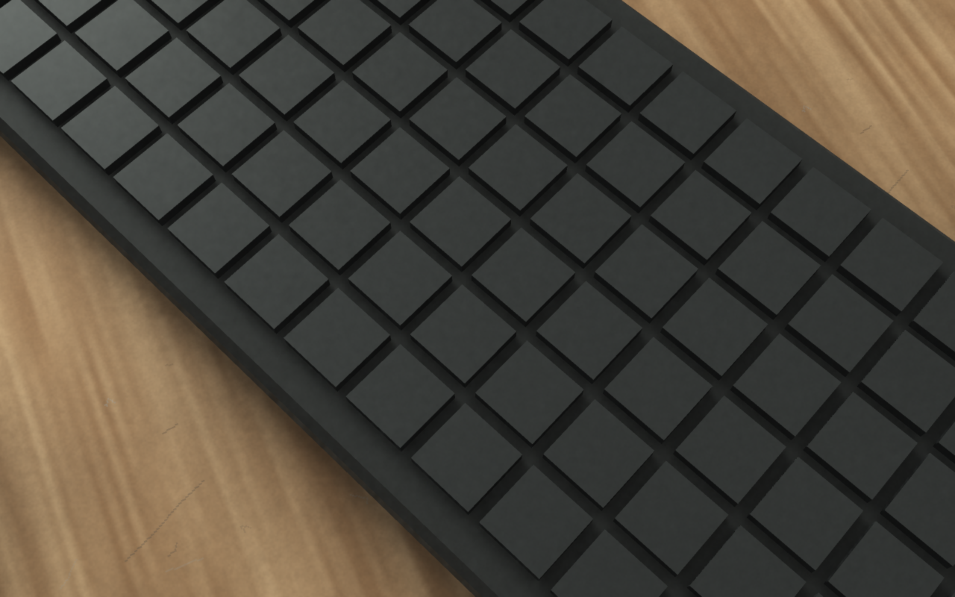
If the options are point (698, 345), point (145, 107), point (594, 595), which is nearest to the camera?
point (594, 595)

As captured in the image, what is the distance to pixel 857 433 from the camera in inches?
8.61

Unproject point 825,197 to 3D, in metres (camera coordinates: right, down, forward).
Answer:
(0.078, -0.023, 0.240)

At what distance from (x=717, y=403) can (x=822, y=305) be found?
0.108 feet

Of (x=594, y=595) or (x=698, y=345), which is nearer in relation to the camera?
(x=594, y=595)

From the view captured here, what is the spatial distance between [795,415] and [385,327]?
0.088 meters

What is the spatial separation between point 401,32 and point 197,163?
60 mm

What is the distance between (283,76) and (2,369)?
9.3cm

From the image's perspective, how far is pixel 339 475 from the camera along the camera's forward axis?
0.763 feet

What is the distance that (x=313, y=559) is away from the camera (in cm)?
22.5

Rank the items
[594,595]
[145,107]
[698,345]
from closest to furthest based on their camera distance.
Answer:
[594,595], [698,345], [145,107]

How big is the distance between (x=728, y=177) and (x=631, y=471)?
0.238 ft

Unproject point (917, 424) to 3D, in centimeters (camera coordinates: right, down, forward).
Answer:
(9.0, 2.6, 21.9)

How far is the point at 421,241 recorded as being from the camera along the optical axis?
23.9 cm

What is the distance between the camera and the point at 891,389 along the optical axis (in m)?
0.222

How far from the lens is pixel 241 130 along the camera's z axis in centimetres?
24.7

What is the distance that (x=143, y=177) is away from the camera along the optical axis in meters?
0.242

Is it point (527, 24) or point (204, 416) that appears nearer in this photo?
point (204, 416)

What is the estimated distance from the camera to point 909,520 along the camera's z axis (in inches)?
8.33

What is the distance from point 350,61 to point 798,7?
120mm

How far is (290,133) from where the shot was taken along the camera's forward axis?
0.250 m

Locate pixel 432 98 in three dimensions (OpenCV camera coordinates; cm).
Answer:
(-1.1, -4.8, 25.4)
